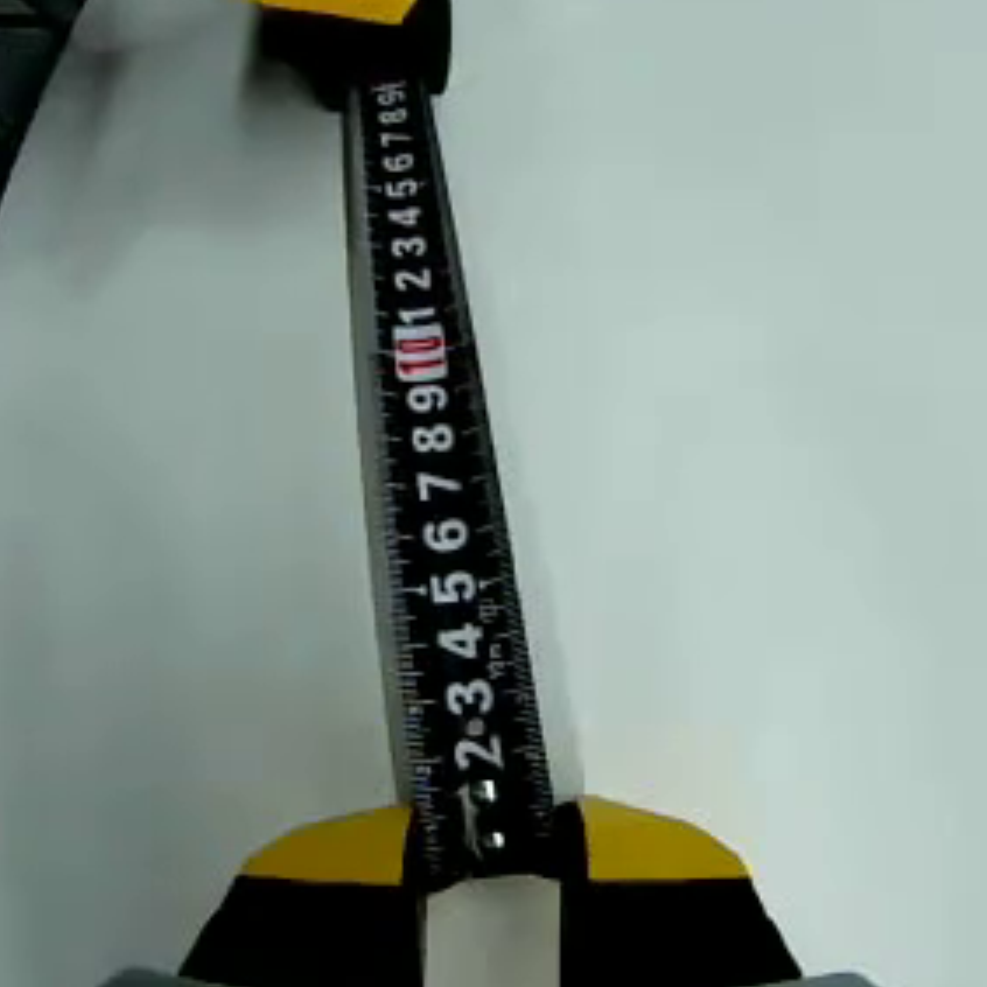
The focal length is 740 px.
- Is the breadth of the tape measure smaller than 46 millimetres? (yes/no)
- yes
